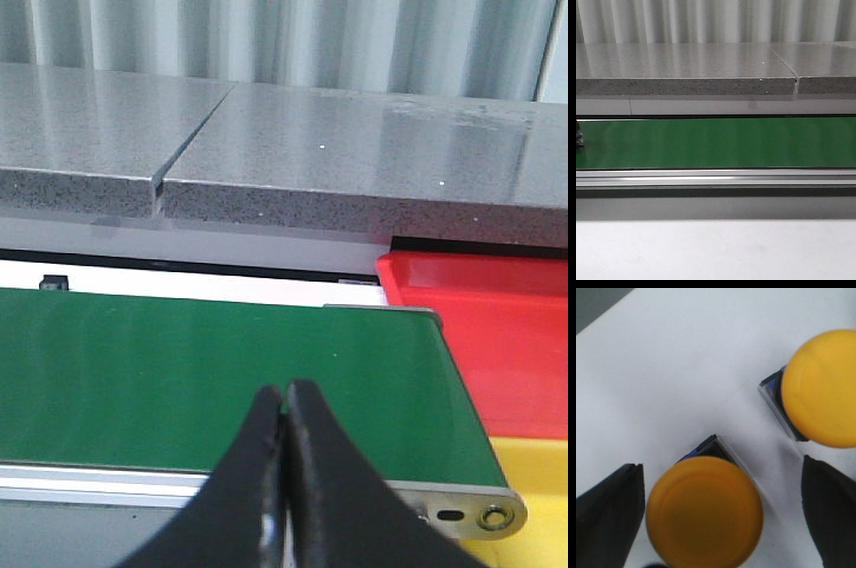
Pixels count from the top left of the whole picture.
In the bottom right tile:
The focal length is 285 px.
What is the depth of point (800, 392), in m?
0.091
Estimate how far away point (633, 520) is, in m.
0.106
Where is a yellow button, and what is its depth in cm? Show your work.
Location: (703, 512)
Edge pixels: (659, 554), (750, 479)
Size in pixels = sqrt((750 - 659)^2 + (554 - 479)^2) = 118 px
True size ≈ 3.8 cm
Depth = focal length * true size / size in pixels = 285 * 3.8 / 118 = 9.2 cm
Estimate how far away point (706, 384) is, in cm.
16.7
